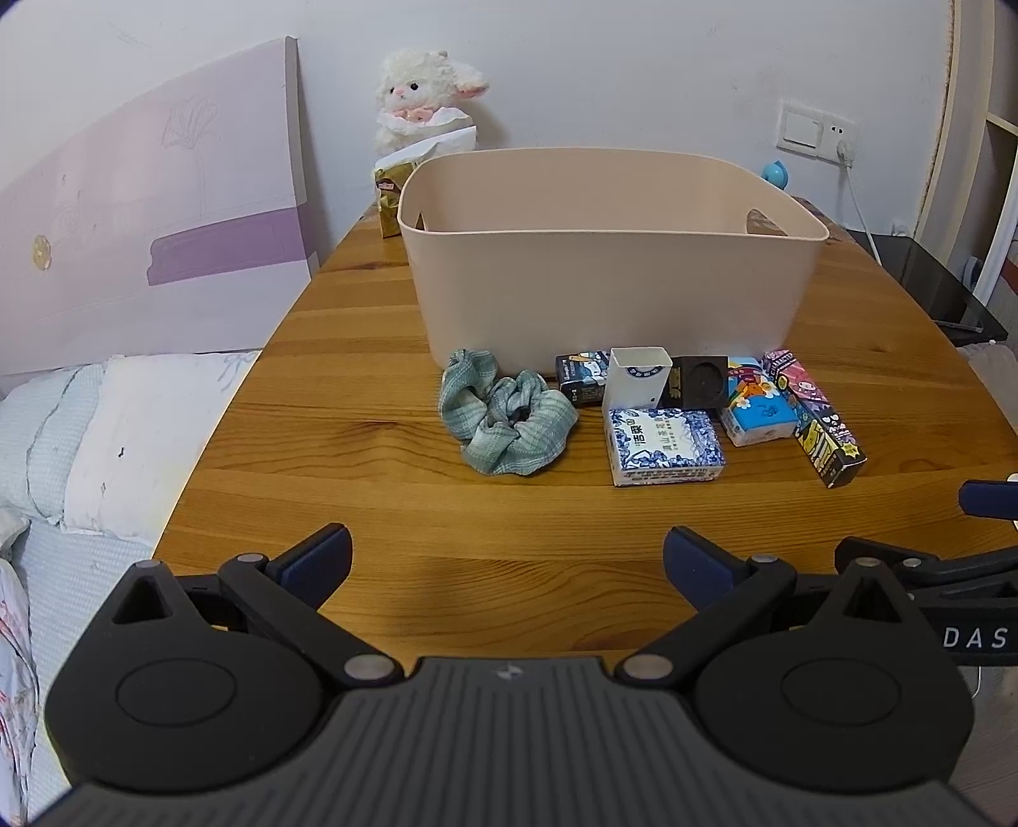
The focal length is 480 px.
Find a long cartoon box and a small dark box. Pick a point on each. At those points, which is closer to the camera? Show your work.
Long cartoon box: pixel (818, 427), depth ~ 26.2 cm
Small dark box: pixel (583, 376), depth ~ 29.7 cm
Comparison: 26.2 < 29.7
Closer: long cartoon box
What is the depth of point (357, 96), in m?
0.596
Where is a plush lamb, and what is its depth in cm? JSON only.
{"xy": [424, 105], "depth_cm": 53.8}
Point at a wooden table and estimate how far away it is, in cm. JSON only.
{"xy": [357, 395], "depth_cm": 33.3}
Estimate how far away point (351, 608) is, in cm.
21.9
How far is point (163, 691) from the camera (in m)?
0.044
